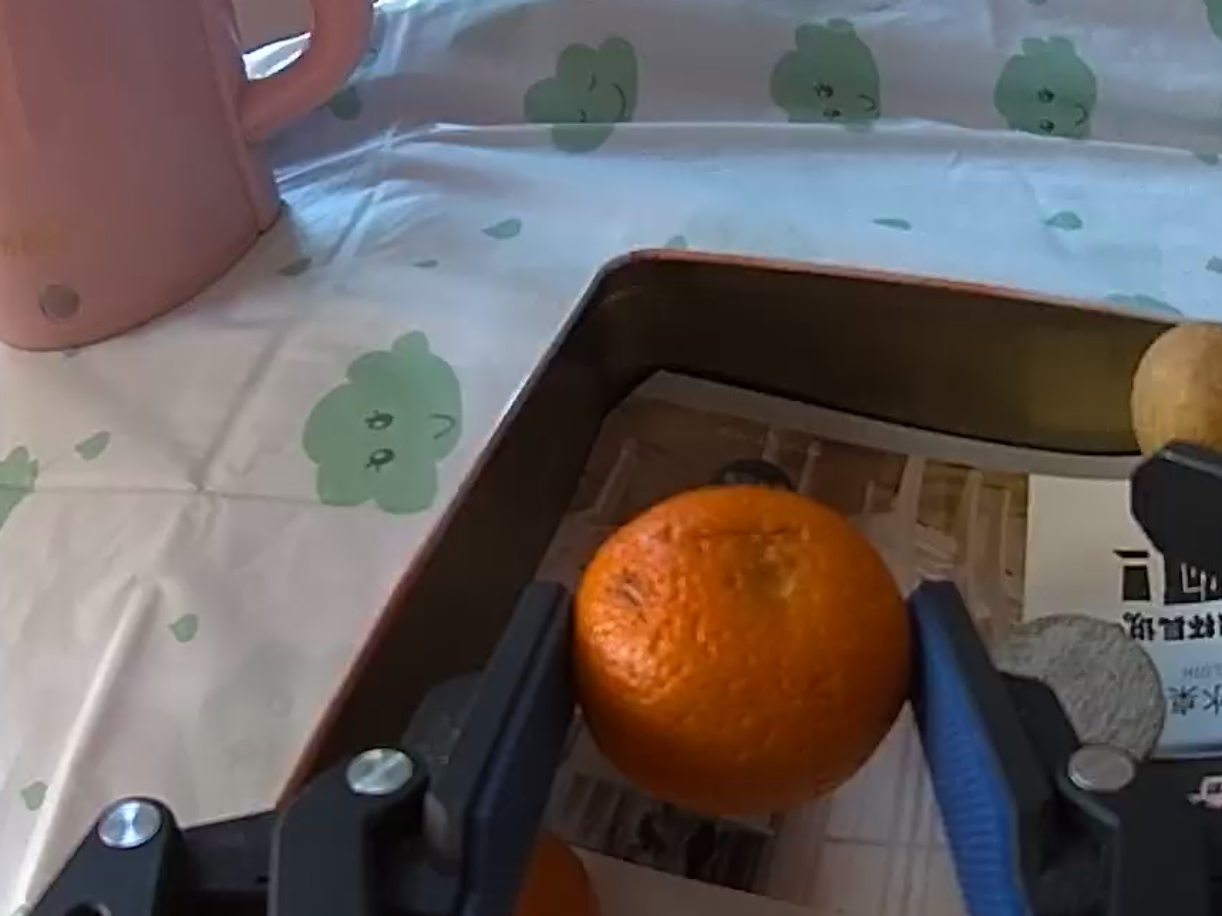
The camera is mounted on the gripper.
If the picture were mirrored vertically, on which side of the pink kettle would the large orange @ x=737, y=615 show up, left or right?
Right.
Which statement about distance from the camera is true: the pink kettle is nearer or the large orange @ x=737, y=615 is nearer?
The large orange is nearer.
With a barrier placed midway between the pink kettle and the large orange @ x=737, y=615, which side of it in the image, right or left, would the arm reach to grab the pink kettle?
Left.
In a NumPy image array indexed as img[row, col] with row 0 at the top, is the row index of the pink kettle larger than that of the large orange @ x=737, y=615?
No.
